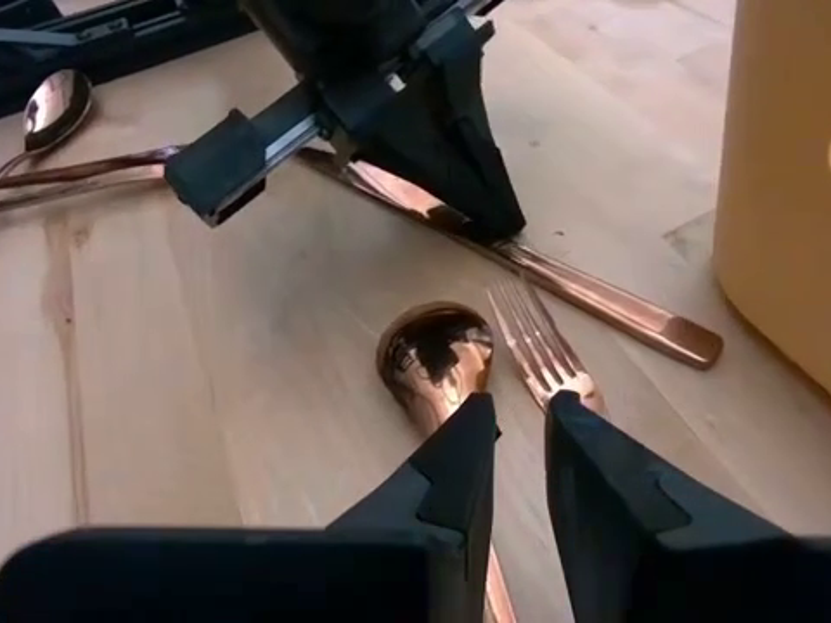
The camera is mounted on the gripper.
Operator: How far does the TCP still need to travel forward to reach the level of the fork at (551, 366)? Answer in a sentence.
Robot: The remaining forward travel before the fingers are even with the fork at (551, 366) is 3.3 in.
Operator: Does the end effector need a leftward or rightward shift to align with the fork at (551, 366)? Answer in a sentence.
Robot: Aligning the TCP with the fork at (551, 366) requires a shift to the right.
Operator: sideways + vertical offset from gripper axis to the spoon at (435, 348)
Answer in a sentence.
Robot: Aligning the claw with the spoon at (435, 348) in the end effector's frame takes 0.9 in to the left and 1.1 in down.
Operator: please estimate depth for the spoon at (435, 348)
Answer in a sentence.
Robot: The distance between the camera and the spoon at (435, 348) comes out to 8.1 in.
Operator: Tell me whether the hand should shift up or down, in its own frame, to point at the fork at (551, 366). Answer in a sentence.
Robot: In the tool frame, the vertical direction toward the fork at (551, 366) is down.
